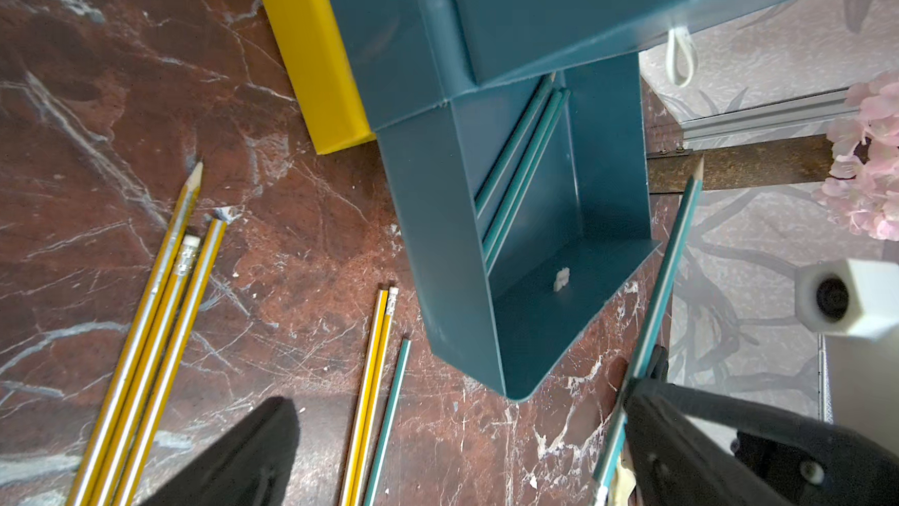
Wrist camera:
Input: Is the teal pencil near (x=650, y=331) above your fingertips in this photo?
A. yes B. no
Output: A. yes
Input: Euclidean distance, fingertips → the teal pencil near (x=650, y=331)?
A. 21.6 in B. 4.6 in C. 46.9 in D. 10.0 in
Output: B. 4.6 in
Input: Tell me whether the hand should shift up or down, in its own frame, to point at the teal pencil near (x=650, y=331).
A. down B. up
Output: A. down
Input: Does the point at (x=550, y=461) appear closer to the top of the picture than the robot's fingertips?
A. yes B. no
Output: B. no
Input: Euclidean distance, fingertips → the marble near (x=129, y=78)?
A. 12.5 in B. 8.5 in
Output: B. 8.5 in
